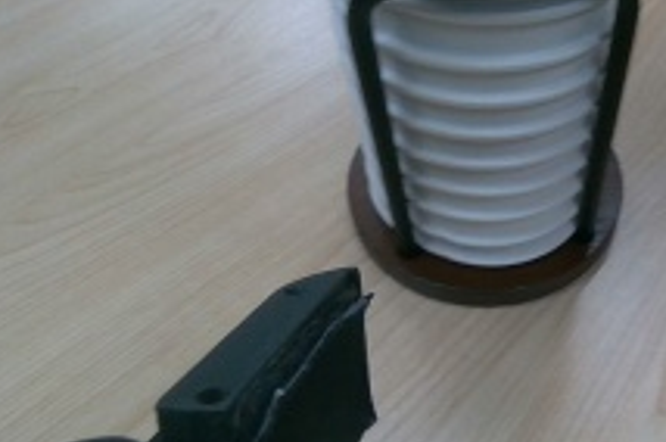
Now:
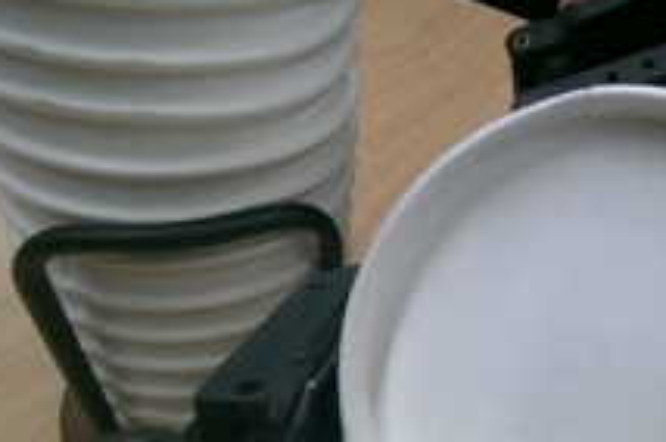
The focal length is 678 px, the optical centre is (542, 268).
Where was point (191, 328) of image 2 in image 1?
[484, 93]
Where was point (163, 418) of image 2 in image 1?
[445, 189]
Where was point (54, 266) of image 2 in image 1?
[376, 15]
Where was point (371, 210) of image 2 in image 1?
hidden
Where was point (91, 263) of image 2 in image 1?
[410, 12]
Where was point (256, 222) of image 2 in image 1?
out of view
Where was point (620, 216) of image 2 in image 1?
out of view
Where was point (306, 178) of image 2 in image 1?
out of view
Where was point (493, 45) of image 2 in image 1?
out of view
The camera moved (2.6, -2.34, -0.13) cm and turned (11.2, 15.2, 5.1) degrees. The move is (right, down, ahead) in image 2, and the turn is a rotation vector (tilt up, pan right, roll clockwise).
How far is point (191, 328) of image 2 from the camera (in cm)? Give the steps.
Same point in image 1: (484, 93)
Lens distortion: small
With the camera's turn undone = (484, 93) rotated by (-11.2, -15.2, -5.1) degrees = (288, 238)
Disparity in x = 288 - 191 = 97 px
Pixels from centre = 288 - 542 = -254 px
Depth = (focal length * move right - pixels from centre * move ahead) / disparity = (678 * 2.6 - (-254) * (-0.13)) / 97 = (1762.8 - 33.02) / 97 = 1729.78 / 97 = 17.8 cm
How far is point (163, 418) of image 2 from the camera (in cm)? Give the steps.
Same point in image 1: (445, 189)
Lens distortion: small
With the camera's turn undone = (445, 189) rotated by (-11.2, -15.2, -5.1) degrees = (248, 340)
Disparity in x = 248 - 163 = 85 px
Pixels from centre = 248 - 542 = -294 px
Depth = (focal length * move right - pixels from centre * move ahead) / disparity = (678 * 2.6 - (-294) * (-0.13)) / 85 = (1762.8 - 38.22) / 85 = 1724.58 / 85 = 20.3 cm
